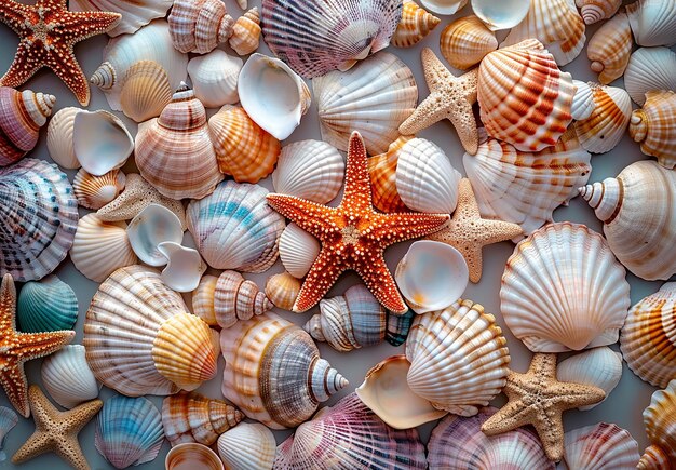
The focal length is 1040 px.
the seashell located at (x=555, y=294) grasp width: 7 centimetres
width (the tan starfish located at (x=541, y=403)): 7 centimetres
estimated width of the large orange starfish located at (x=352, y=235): 10 centimetres
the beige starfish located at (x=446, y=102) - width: 6 centimetres
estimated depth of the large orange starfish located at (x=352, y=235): 57 centimetres
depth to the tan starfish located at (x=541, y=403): 56 centimetres
